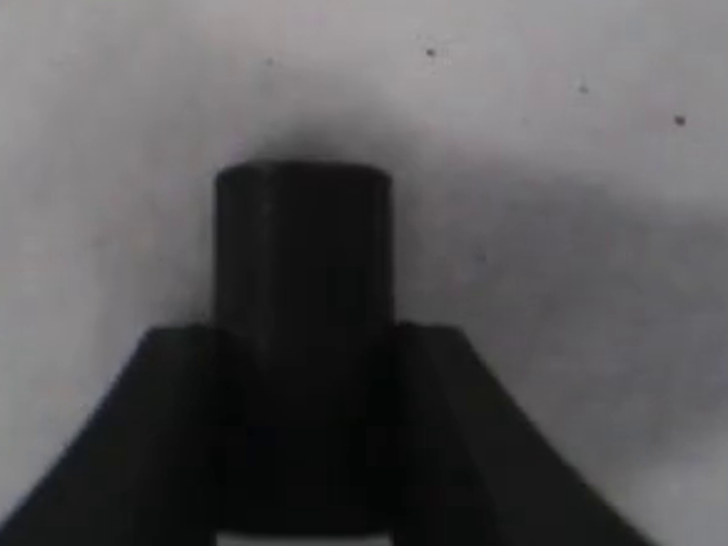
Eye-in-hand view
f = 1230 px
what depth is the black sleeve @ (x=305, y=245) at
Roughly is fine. about 12 centimeters
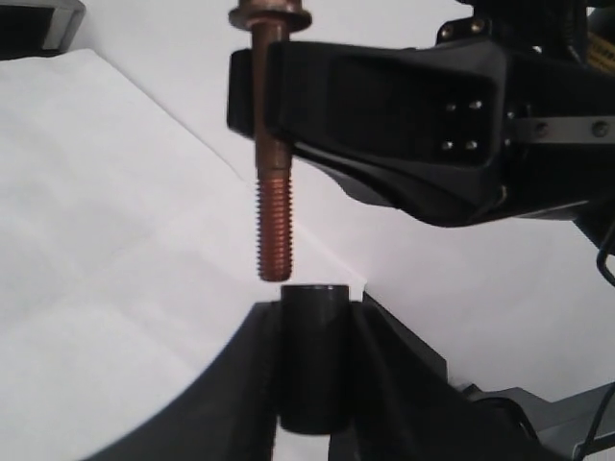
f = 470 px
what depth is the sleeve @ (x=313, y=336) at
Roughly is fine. about 11 centimeters
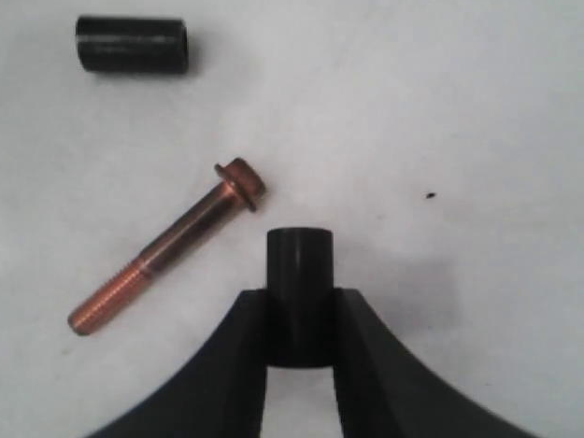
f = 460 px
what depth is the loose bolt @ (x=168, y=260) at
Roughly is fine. about 14 centimeters
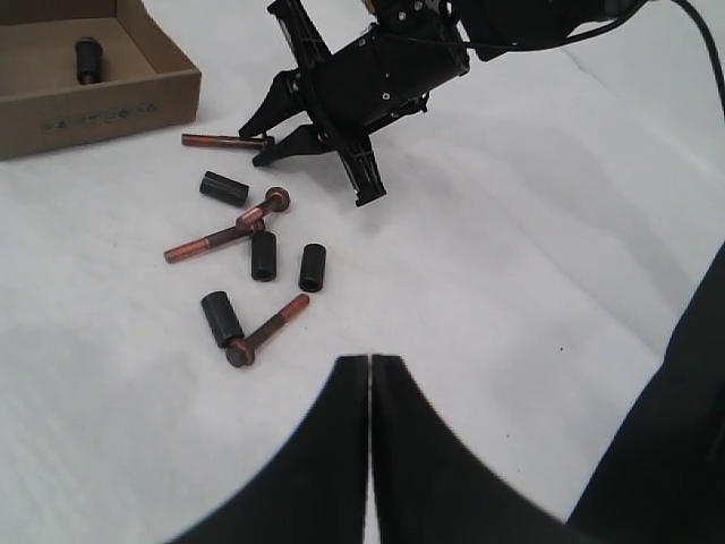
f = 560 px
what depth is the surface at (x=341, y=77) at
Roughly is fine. about 38 centimeters
